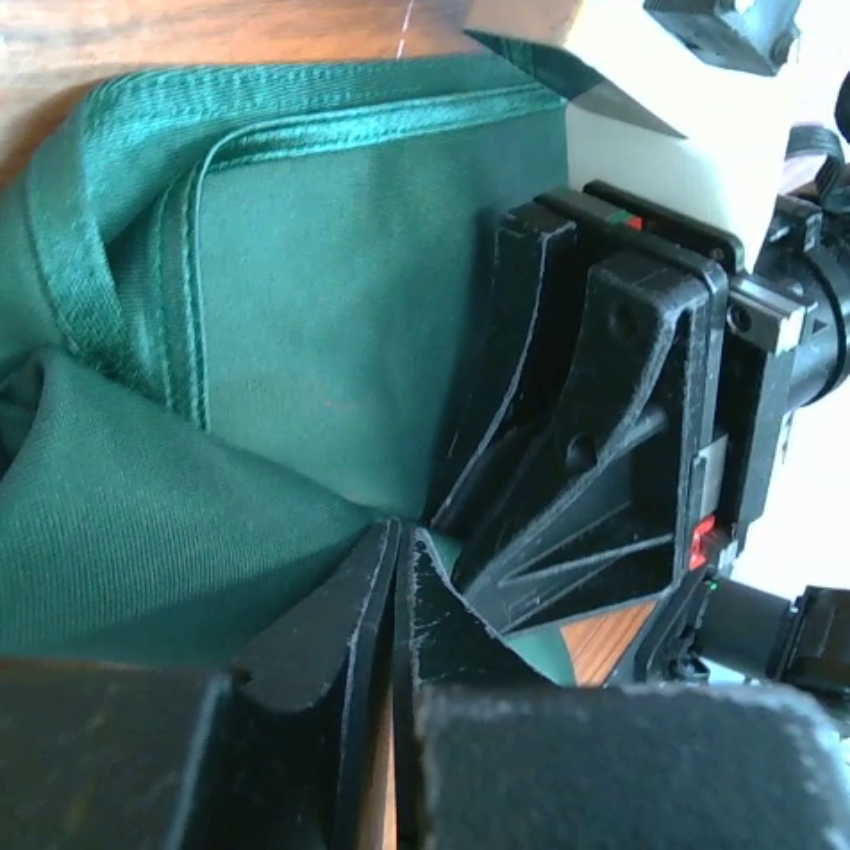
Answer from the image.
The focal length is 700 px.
gripper pushed 2 cm where it points... still short of the cloth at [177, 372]?

no

Does the end effector have to travel left to line up with the cloth?

yes

